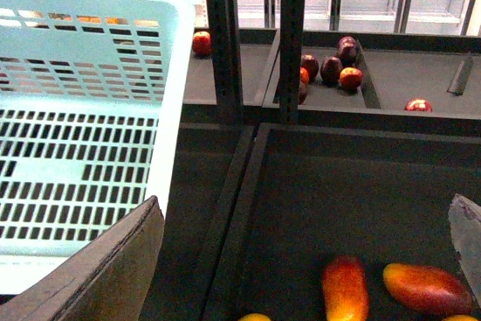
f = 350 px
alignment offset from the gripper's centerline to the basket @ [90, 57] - 22.0 cm to the left, then 6.3 cm down.
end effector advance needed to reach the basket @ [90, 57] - 31.6 cm.
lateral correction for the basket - 22.0 cm to the left.
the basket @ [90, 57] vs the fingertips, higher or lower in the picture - Higher.
